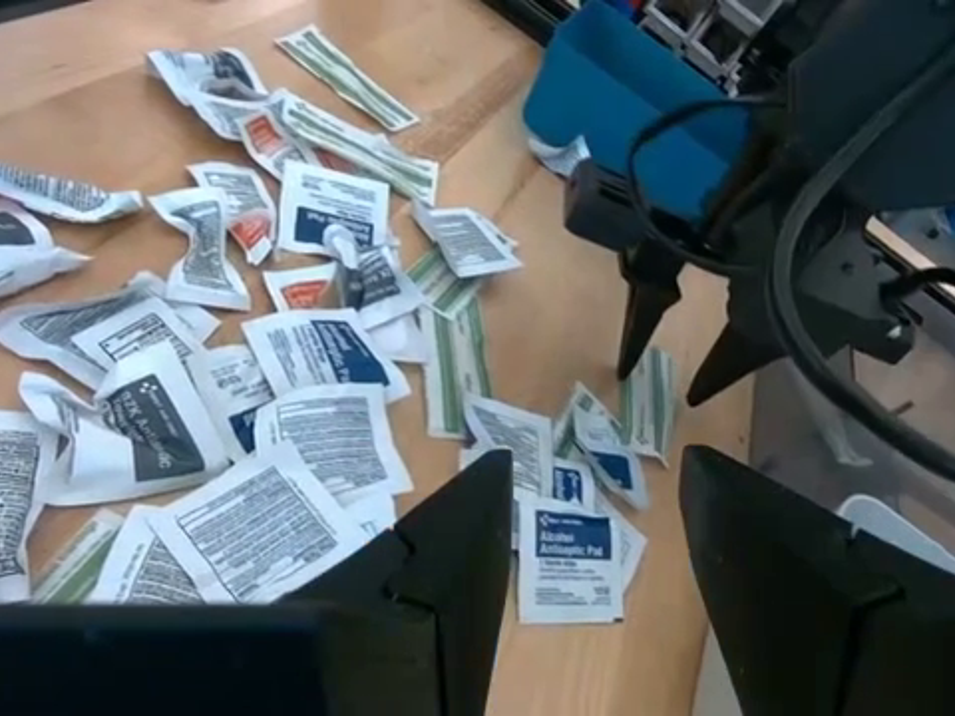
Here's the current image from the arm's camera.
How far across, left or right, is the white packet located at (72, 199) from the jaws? 0.189 m left
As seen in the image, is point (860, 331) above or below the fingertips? above
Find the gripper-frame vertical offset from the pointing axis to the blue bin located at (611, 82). 0.079 m up
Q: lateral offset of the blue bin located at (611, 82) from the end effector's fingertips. 0.039 m right
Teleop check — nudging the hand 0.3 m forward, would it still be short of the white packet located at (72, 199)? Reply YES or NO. NO
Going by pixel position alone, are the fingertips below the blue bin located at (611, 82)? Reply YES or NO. YES
